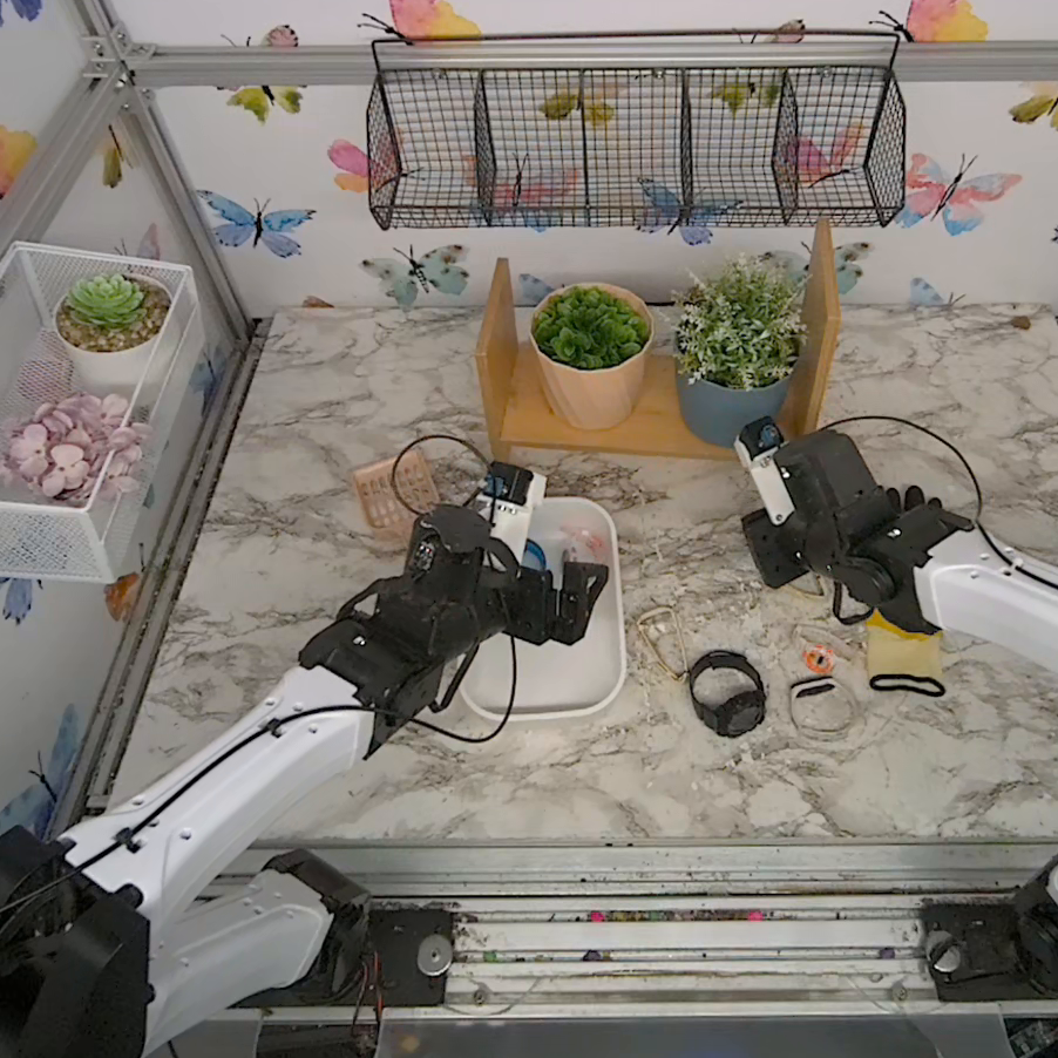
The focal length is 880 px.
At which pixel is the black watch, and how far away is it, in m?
(726, 687), 0.906 m
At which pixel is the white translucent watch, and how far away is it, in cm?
(820, 705), 89.2 cm
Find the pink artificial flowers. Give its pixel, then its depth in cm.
(67, 446), 63.1 cm
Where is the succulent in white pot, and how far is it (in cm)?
(107, 326), 72.6 cm
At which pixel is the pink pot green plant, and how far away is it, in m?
(591, 340), 0.946 m
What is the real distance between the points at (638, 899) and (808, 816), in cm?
17.4
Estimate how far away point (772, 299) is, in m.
0.913
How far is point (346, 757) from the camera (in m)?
0.563
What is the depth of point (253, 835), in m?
0.502
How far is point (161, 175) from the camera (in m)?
1.033
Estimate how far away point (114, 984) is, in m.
0.396
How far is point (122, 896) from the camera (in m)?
0.420
